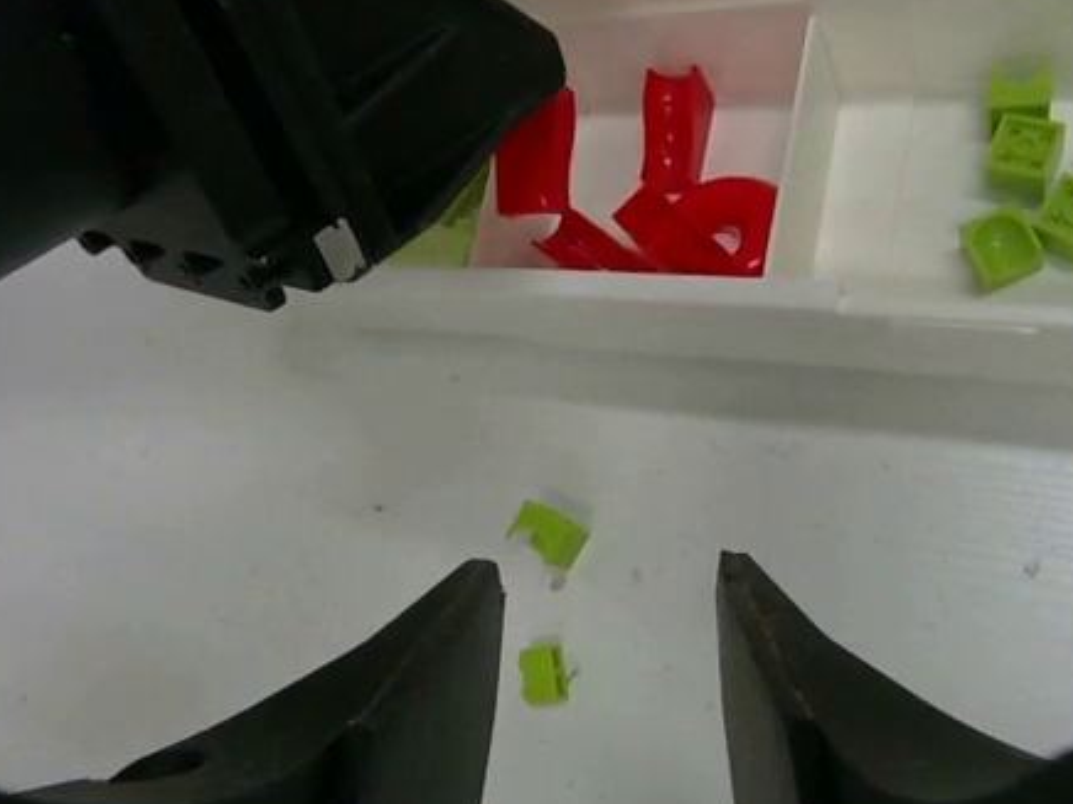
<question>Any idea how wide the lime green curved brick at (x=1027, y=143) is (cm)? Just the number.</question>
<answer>1.8</answer>
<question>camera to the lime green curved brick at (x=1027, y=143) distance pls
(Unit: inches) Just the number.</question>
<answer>9.9</answer>
